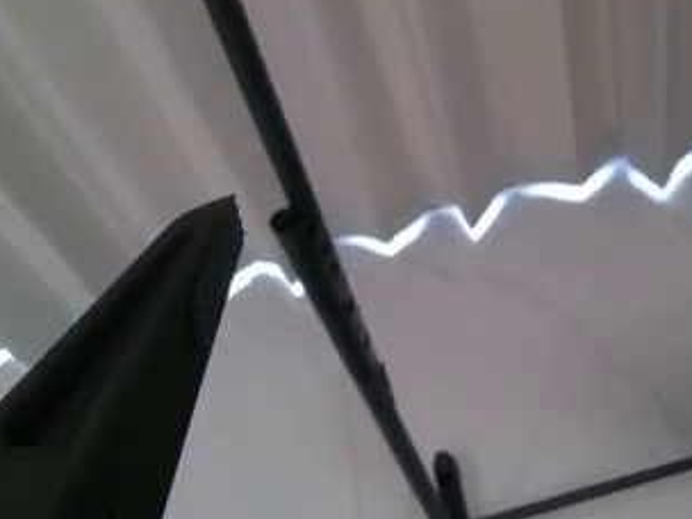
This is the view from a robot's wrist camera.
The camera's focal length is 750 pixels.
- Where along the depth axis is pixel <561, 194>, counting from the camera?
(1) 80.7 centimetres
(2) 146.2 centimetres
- 2
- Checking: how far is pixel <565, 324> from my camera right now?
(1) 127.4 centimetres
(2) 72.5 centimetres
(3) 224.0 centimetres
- 1
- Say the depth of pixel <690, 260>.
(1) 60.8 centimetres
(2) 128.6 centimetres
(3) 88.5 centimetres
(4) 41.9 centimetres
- 2
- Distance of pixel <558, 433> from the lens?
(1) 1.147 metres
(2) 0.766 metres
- 1
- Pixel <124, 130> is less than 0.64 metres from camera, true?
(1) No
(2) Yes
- 1
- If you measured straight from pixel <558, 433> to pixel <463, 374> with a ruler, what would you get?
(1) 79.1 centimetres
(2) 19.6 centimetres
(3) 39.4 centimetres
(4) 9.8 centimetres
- 2
